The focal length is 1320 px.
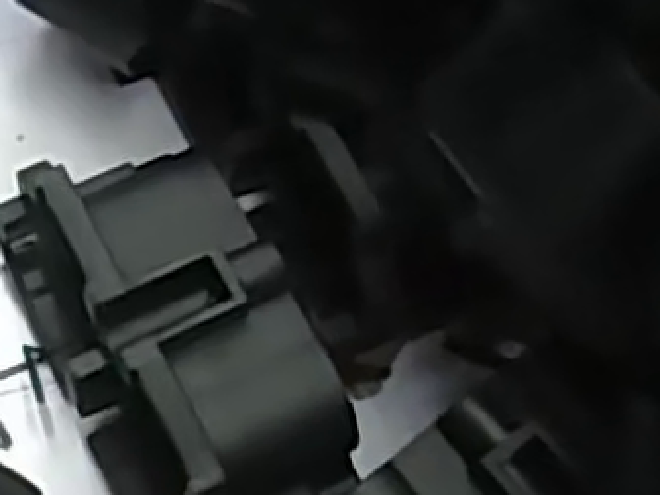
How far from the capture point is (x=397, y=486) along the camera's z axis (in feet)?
0.875

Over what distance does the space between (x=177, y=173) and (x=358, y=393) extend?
68 millimetres

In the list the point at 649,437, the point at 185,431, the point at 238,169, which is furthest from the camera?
the point at 238,169

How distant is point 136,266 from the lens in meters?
0.276

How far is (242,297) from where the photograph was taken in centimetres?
27.5

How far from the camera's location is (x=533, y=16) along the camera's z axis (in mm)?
251

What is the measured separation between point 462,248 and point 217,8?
0.076 meters

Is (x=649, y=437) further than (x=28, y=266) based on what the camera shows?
No

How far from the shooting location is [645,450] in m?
0.239

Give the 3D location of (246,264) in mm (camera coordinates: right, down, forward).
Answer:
(-18, 4, 279)

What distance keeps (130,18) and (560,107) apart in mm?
112

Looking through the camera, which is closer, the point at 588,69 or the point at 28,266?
the point at 588,69

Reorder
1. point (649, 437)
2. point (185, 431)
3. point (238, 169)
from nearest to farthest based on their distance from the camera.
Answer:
point (649, 437)
point (185, 431)
point (238, 169)

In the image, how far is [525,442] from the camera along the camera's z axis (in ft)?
0.874

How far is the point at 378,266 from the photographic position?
0.291 meters

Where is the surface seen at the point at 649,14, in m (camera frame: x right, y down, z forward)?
(0.054, -0.040, 0.235)

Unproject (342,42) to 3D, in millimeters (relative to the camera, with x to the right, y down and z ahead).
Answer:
(3, -44, 287)

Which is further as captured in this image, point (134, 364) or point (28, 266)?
point (28, 266)

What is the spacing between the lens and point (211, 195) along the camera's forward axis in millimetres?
296

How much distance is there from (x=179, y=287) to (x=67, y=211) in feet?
0.099

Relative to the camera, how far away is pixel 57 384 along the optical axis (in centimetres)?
31.2

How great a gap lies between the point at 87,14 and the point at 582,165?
0.424 ft
